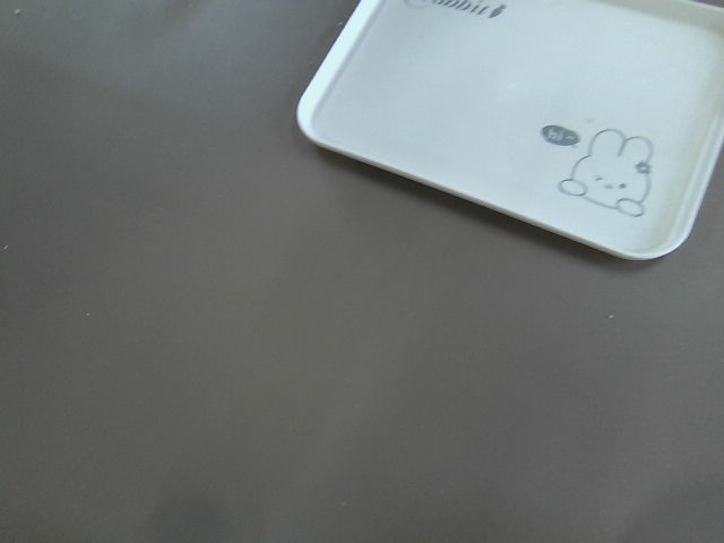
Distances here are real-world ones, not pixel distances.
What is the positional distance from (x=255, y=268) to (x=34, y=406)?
7.71 inches

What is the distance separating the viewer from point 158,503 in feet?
1.170

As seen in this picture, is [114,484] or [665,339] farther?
[114,484]

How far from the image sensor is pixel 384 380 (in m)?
0.361

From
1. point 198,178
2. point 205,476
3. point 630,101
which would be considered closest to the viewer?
point 205,476

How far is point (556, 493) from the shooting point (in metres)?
0.322

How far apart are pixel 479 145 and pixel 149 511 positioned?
357 millimetres

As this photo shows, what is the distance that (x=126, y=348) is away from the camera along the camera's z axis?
1.311 feet

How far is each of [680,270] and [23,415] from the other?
487 mm

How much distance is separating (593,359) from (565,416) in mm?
43

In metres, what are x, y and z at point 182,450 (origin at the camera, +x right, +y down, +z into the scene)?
(-0.127, 0.127, 0.366)

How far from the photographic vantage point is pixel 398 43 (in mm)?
455

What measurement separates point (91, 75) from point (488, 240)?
1.340ft

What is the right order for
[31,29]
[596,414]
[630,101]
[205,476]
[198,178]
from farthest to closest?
[31,29]
[198,178]
[630,101]
[205,476]
[596,414]

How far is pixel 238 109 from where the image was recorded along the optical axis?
1.511ft

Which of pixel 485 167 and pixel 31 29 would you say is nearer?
pixel 485 167

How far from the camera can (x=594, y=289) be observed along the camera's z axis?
1.180 ft

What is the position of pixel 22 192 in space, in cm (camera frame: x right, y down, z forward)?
(-30.6, -6.9, 46.7)

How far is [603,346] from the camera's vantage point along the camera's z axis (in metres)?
0.346

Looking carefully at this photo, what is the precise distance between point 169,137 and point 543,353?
0.357m

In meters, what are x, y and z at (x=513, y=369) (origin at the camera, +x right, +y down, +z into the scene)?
(0.100, 0.067, 0.350)

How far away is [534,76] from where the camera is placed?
422 millimetres

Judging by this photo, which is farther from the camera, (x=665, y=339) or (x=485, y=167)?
(x=485, y=167)
